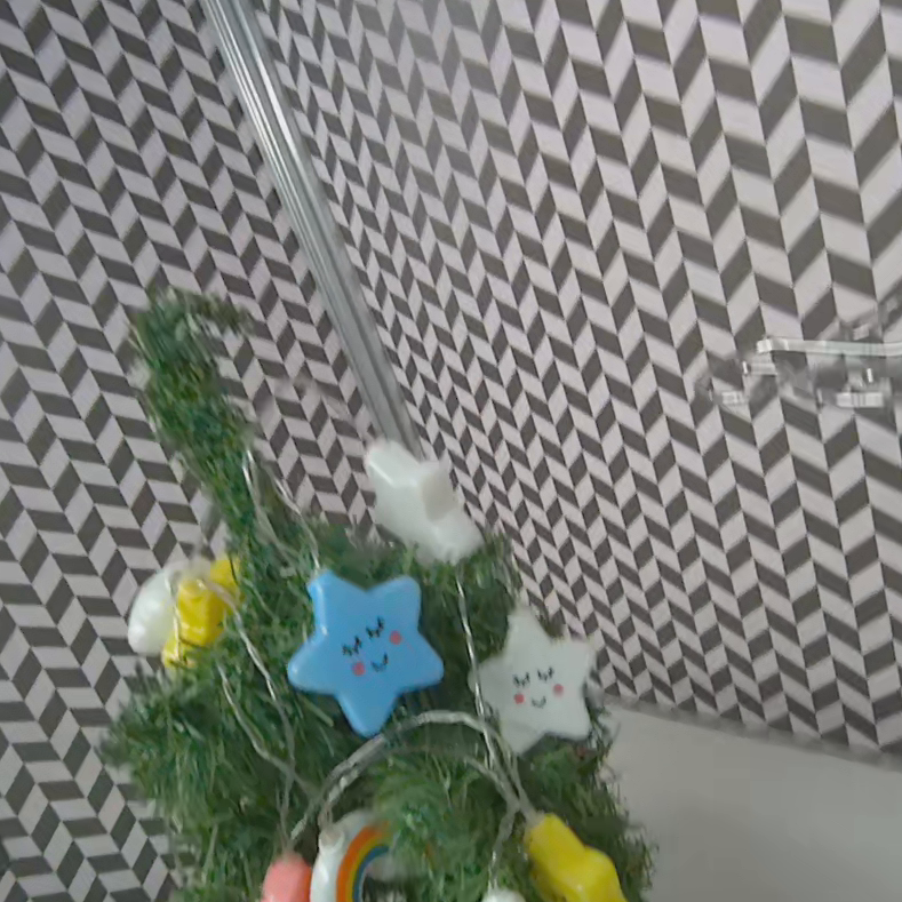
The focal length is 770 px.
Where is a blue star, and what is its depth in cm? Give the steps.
Pixel: (364, 657)
Edge pixels: (310, 636), (442, 671)
Size in pixels = sqrt((442 - 310)^2 + (671 - 636)^2) = 137 px
Actual size: about 5.5 cm
Distance from the camera = focal length * actual size / size in pixels = 770 * 5.5 / 137 = 30.9 cm
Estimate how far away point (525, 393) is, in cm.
70.8
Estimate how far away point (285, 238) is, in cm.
85.3
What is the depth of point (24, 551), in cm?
70.8
